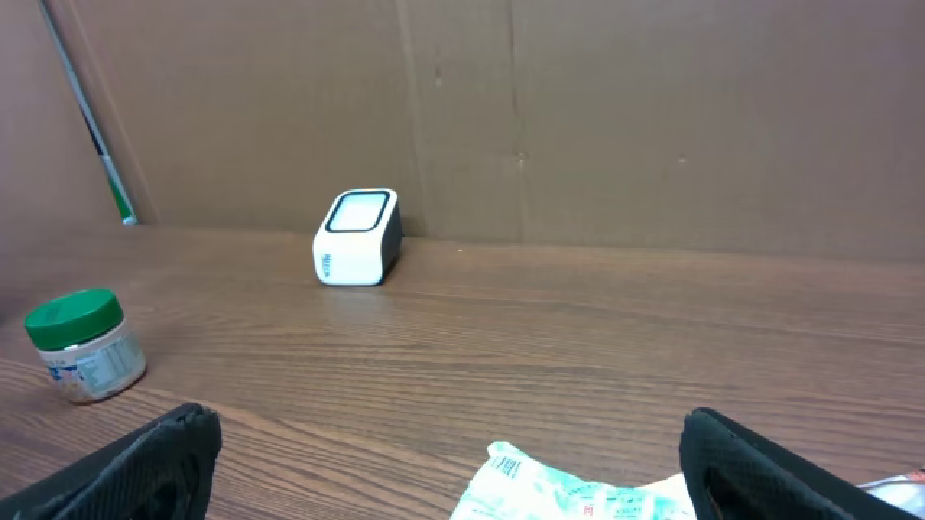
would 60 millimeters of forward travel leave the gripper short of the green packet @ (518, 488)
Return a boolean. true
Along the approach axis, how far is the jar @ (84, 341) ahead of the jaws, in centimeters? The jar @ (84, 341) is 25.8 centimeters ahead.
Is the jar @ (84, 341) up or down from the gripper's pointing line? In the gripper frame, pointing straight at the jar @ (84, 341) requires the gripper to move down.
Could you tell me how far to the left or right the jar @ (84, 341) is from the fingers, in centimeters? 32.2 centimeters to the left to line up with the jar @ (84, 341).
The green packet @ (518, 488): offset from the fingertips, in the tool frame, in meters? The hand-frame displacement from the fingertips to the green packet @ (518, 488) is 0.034 meters to the right, 0.163 meters down and 0.119 meters forward.
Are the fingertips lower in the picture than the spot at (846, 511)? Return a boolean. False.
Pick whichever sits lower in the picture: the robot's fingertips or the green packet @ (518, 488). The green packet @ (518, 488) is lower in the picture.
